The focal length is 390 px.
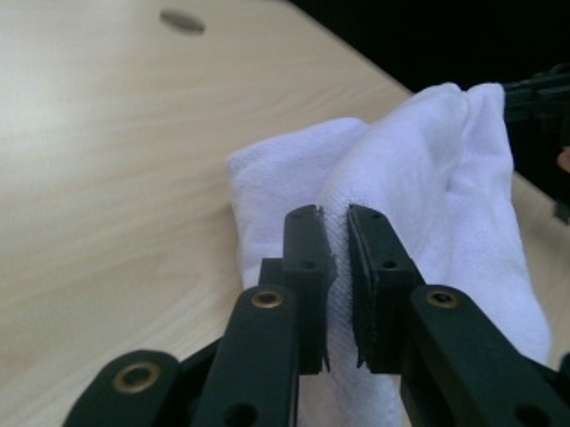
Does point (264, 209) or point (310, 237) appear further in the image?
point (264, 209)

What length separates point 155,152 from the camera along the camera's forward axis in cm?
27.0

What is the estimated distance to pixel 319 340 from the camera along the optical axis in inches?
3.15

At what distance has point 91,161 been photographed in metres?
0.244

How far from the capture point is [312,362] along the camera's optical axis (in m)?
0.080

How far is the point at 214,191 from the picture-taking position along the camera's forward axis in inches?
10.42

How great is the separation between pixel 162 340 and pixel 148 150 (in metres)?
0.140

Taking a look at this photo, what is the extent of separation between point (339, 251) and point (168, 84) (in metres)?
0.287

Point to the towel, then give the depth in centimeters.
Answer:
(415, 178), 15.1 centimeters

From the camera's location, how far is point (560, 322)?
11.89 inches

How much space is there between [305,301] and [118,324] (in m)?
0.135

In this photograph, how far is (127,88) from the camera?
309 millimetres

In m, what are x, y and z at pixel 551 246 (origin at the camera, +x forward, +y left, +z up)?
(0.381, -0.270, -0.033)

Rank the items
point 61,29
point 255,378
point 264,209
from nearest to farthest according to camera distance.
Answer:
point 255,378 → point 264,209 → point 61,29

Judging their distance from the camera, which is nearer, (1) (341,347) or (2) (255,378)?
(2) (255,378)

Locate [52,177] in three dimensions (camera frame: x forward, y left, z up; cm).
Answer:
(22.5, 13.4, 2.1)

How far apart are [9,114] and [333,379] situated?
0.849ft

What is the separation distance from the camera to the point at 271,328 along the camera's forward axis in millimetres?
63
